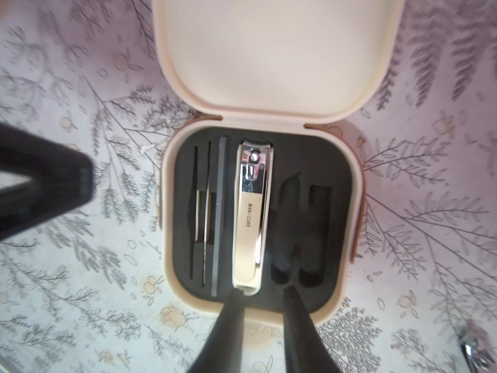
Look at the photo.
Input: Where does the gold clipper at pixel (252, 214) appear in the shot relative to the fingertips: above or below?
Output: The gold clipper at pixel (252, 214) appears above the fingertips in the shot.
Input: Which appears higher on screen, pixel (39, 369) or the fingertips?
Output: The fingertips are higher in the photo.
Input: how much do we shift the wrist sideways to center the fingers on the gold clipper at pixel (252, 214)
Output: Close to 0.7 cm left.
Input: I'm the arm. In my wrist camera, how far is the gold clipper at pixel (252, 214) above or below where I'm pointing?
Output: Moving 2.2 cm up aligns it.
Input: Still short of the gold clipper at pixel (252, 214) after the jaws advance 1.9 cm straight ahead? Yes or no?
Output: Yes.
